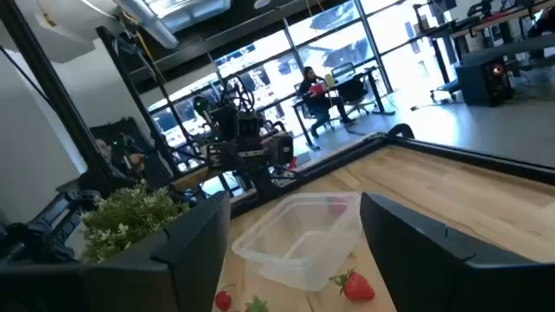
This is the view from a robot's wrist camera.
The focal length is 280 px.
From this vantage point, how far off is the spot at pixel x=330, y=125 (feet)? Roughly is fine. Reply in plain English.

Roughly 15 feet from the viewpoint.

From this vantage point, how far off is the spot at pixel x=46, y=218 (feet)? Roughly is fine. Reply in plain English.

Roughly 2 feet from the viewpoint.

From this vantage point, how far off is the spot at pixel x=274, y=55 (feet)? Roughly is fine. Reply in plain English.

Roughly 14 feet from the viewpoint.

From this vantage point, how far off is the spot at pixel x=416, y=94 (feet)? Roughly is fine. Reply in plain English.

Roughly 14 feet from the viewpoint.

